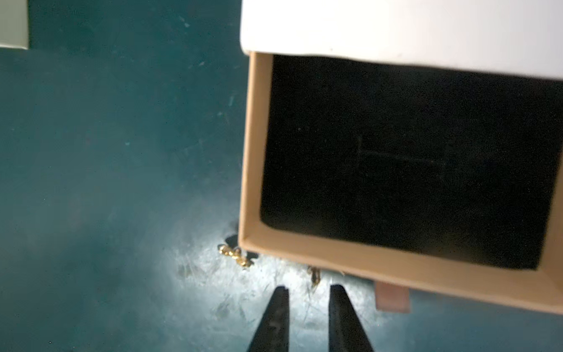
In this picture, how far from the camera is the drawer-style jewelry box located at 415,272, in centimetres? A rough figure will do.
approximately 8 cm
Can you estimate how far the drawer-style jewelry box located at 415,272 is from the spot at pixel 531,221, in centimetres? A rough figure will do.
approximately 4 cm
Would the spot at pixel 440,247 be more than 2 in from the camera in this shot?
yes
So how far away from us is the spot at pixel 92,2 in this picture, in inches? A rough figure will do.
approximately 5 in
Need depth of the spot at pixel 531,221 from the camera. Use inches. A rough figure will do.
approximately 3 in
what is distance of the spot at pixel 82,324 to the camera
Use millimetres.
approximately 161 mm
